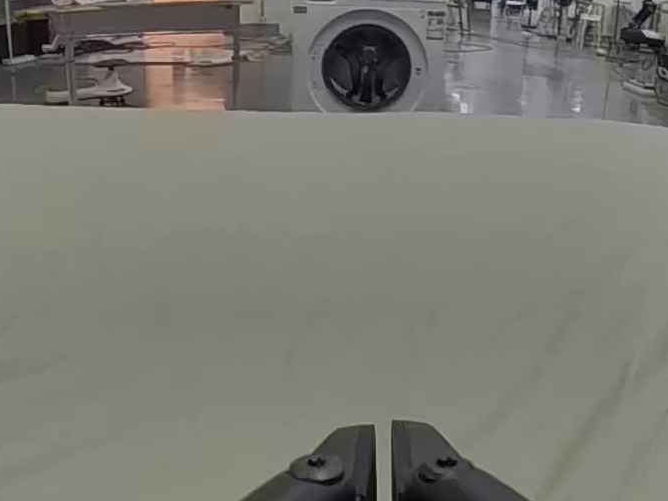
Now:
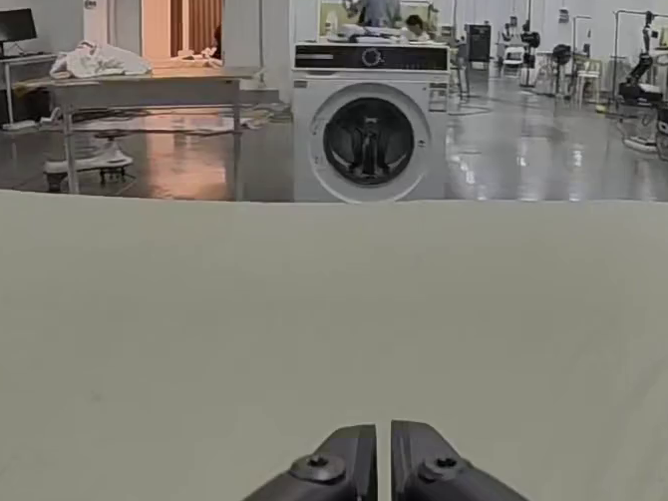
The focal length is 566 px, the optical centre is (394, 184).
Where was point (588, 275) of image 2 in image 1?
[569, 179]
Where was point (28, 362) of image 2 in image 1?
[33, 240]
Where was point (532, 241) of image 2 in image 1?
[518, 148]
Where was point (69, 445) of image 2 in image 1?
[70, 304]
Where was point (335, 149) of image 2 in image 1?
[333, 76]
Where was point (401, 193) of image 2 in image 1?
[396, 112]
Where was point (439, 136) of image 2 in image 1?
[437, 66]
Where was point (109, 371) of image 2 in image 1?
[109, 245]
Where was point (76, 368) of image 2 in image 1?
[78, 243]
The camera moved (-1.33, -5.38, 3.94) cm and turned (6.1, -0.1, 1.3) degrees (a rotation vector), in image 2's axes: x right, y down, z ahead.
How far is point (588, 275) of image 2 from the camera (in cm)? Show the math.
Same point in image 1: (569, 179)
Lens distortion: too large to triangulate
Depth ≈ 72.3 cm
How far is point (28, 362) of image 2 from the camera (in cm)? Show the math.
Same point in image 1: (33, 240)
Lens distortion: too large to triangulate
Depth ≈ 46.5 cm
